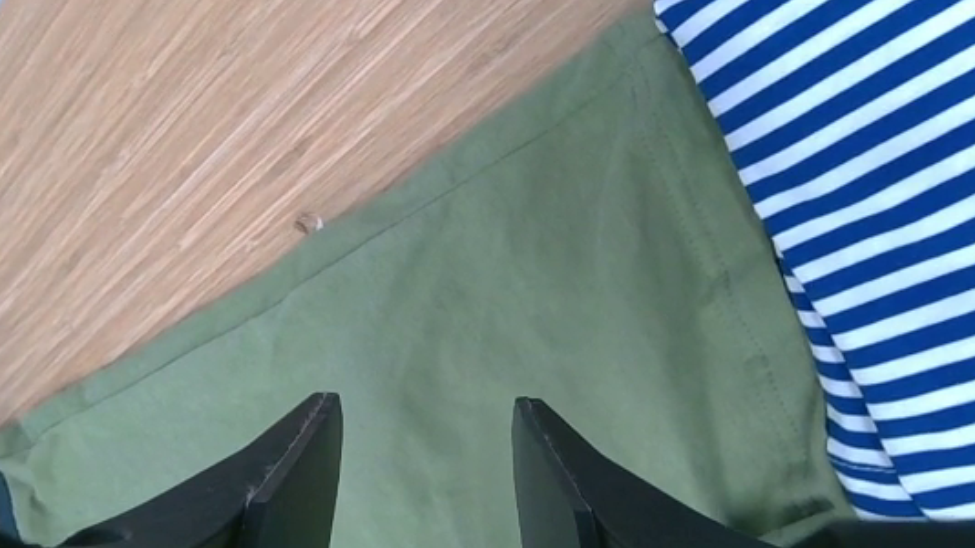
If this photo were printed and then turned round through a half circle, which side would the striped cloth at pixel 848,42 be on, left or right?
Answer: left
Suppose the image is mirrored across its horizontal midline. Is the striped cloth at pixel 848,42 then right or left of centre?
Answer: right
